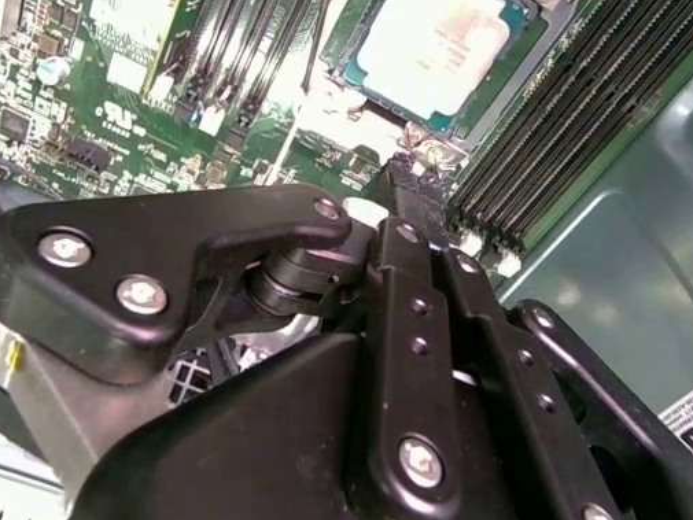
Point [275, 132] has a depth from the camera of 219 mm.
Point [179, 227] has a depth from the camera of 88 mm.
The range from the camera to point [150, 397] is 72 mm.
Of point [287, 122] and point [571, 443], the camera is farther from point [287, 122].
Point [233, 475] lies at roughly 59 mm from the camera.
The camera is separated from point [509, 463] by 78 mm.
